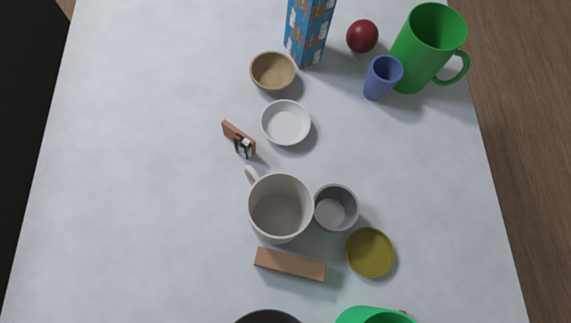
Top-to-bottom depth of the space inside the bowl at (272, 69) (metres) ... 0.03
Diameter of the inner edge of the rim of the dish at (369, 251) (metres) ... 0.07
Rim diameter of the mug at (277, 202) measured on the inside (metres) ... 0.09
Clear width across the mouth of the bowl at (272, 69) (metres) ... 0.07
